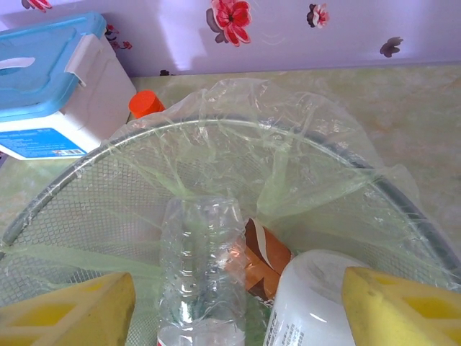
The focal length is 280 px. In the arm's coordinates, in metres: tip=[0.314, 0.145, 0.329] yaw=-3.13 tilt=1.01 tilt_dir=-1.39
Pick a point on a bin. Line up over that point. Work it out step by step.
Bin: pixel (94, 194)
Spot straight below the gripper: (278, 311)
Error right in the image ≈ -0.115 m
Error up in the image ≈ 0.073 m
Image right, in the arm's axes = (cos(yaw), sin(yaw)) = (cos(-3.13), sin(-3.13)) = (-1.000, -0.012)
Image up, in the arm's axes = (-sin(yaw), cos(yaw)) = (0.012, -1.000)
Move = error right × image right + error up × image up = -0.115 × (-1.000, -0.012) + 0.073 × (0.012, -1.000) = (0.116, -0.072) m
Goal = tip + move = (0.314, 0.145) + (0.116, -0.072) = (0.430, 0.073) m
Distance to move = √(0.116² + (-0.072)²) = 0.137 m
Lined up to begin with (within 0.02 m)? 0.137 ≥ 0.02, so no
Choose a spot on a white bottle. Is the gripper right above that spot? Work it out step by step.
White bottle: pixel (317, 306)
Spot straight below the gripper: (278, 311)
Error right in the image ≈ 0.023 m
Error up in the image ≈ 0.000 m
Image right, in the arm's axes = (cos(yaw), sin(yaw)) = (cos(-3.13), sin(-3.13)) = (-1.000, -0.012)
Image up, in the arm's axes = (-sin(yaw), cos(yaw)) = (0.012, -1.000)
Move = error right × image right + error up × image up = 0.023 × (-1.000, -0.012) + 0.000 × (0.012, -1.000) = (-0.023, 0.000) m
Goal = tip + move = (0.314, 0.145) + (-0.023, 0.000) = (0.291, 0.145) m
Distance to move = √((-0.023)² + 0.000²) = 0.023 m
Lined up (within 0.02 m)? 0.023 ≥ 0.02, so no
